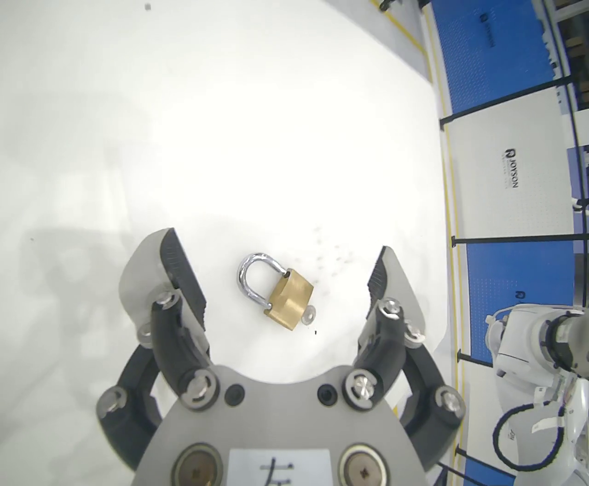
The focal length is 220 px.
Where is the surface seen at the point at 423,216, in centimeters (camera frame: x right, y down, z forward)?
(26.5, -5.2, 42.0)

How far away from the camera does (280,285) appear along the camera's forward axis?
193 mm

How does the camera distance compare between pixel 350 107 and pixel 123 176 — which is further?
pixel 350 107

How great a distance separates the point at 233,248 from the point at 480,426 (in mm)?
4578

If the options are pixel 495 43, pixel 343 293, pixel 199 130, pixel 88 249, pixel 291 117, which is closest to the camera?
pixel 88 249

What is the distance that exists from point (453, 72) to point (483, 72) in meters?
0.340

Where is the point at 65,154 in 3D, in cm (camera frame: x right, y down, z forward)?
(-11.9, -4.8, 11.0)

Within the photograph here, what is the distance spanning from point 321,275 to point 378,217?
0.450ft

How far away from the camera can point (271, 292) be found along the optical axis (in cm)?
19.4

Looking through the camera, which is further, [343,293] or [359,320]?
[359,320]

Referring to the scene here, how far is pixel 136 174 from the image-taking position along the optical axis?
131mm

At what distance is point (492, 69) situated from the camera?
7.097ft

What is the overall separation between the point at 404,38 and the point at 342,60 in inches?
108.98

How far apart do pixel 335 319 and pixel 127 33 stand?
296 mm

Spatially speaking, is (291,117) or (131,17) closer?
(131,17)

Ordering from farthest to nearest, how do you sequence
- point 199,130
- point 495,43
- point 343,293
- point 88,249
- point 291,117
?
point 495,43 > point 343,293 > point 291,117 > point 199,130 > point 88,249

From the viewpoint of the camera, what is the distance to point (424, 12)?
248.7cm

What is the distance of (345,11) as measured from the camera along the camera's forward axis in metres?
1.425

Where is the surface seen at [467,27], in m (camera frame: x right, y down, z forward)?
(2.079, -2.483, 2.210)

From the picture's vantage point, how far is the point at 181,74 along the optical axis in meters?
0.145

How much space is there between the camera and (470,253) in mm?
2700

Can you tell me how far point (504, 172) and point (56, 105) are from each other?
3447mm

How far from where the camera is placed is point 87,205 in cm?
11.6
